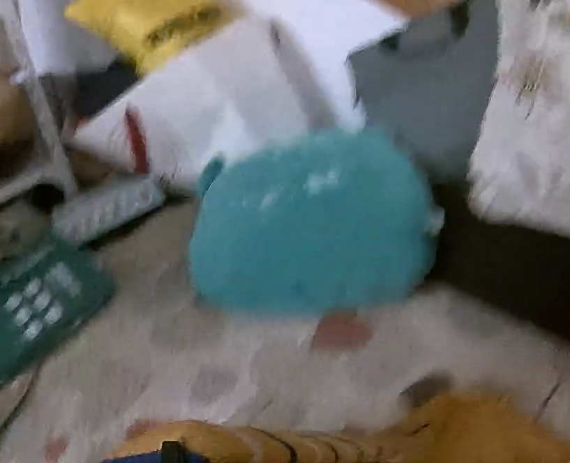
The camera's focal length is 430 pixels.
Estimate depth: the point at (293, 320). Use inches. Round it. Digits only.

25

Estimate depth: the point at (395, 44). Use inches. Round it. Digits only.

26

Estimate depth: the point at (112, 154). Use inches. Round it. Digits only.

29

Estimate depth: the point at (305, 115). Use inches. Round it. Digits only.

32

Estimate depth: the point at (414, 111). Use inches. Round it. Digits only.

26

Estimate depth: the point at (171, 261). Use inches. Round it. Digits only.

29

